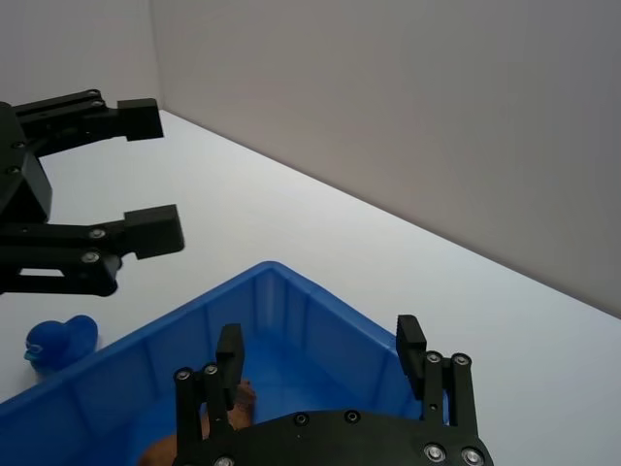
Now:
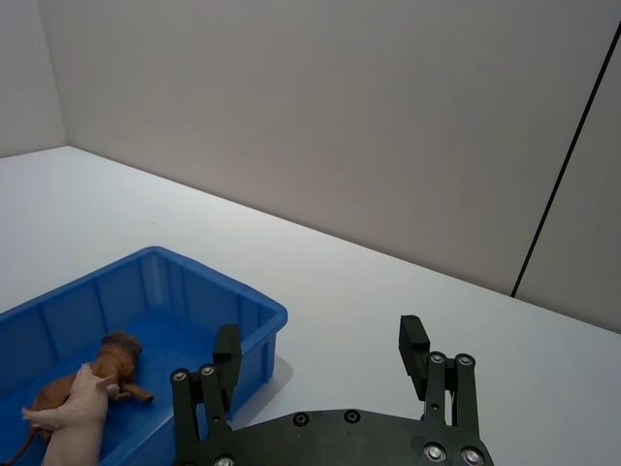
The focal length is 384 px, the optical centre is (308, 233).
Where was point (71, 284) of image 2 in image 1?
[179, 312]
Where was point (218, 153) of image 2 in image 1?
[329, 132]
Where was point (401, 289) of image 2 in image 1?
[566, 336]
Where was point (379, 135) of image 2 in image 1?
[562, 128]
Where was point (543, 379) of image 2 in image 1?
out of view
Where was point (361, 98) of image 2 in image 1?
[544, 76]
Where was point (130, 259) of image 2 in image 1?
[245, 279]
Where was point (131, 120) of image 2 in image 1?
[230, 86]
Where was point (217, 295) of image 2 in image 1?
[353, 341]
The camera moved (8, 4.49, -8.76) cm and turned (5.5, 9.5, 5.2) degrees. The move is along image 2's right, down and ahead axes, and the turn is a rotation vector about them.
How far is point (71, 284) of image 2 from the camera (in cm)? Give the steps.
Match in image 1: (179, 312)
Lens distortion: small
Without the rotation = (179, 312) rotated by (-5.5, -9.5, -5.2) degrees = (109, 375)
Disparity in y = 375 - 284 = 91 px
Pixels from centre = 375 - 233 = 142 px
Depth = (focal length * move down - pixels from centre * move ahead) / disparity = (384 * 4.49 - 142 * (-8.76)) / 91 = (1724.16 - (-1243.92)) / 91 = 2968.08 / 91 = 32.6 cm
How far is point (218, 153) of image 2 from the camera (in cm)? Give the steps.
Match in image 1: (329, 132)
Lens distortion: small
Without the rotation = (329, 132) rotated by (-5.5, -9.5, -5.2) degrees = (258, 171)
Disparity in x = 258 - 218 = 40 px
Pixels from centre = 258 - 308 = -50 px
Depth = (focal length * move right - pixels from centre * move ahead) / disparity = (384 * 8 - (-50) * (-8.76)) / 40 = (3072 - 438) / 40 = 2634 / 40 = 65.8 cm
